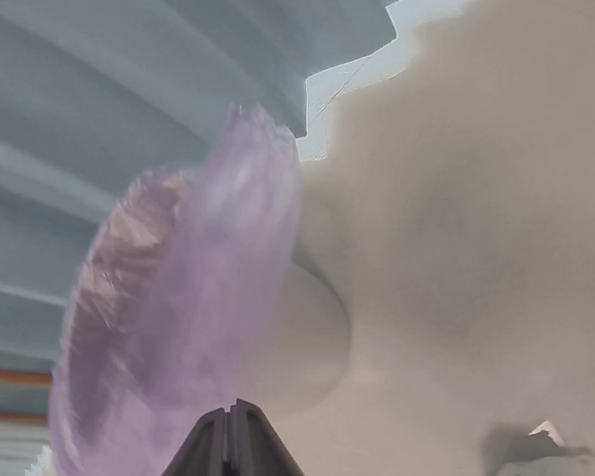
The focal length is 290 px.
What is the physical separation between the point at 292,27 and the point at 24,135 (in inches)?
15.47

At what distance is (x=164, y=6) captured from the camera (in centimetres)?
26.3

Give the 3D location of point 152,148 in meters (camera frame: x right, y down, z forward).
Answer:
(-0.208, -0.138, 0.381)

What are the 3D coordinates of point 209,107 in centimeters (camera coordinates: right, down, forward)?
(-11.7, -18.8, 37.7)

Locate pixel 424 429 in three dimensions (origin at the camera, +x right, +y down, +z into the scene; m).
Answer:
(0.134, 0.182, 0.243)

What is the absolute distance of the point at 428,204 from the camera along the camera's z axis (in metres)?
0.335

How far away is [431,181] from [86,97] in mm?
444

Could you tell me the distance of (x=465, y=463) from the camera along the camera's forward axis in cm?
20.7

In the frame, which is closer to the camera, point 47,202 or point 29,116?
point 29,116

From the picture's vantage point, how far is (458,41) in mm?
379

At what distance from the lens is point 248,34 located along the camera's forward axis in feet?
1.180

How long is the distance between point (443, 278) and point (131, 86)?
43.9cm

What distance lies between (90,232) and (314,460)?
477 millimetres

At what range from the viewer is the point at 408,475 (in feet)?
0.748

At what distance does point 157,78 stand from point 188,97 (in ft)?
0.162

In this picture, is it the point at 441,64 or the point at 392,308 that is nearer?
the point at 392,308

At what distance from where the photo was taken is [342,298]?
13.82 inches

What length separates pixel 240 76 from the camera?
0.364 meters

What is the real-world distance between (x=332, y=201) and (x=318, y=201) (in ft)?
0.084

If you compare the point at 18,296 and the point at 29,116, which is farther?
the point at 18,296

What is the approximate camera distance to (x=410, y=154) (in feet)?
1.217
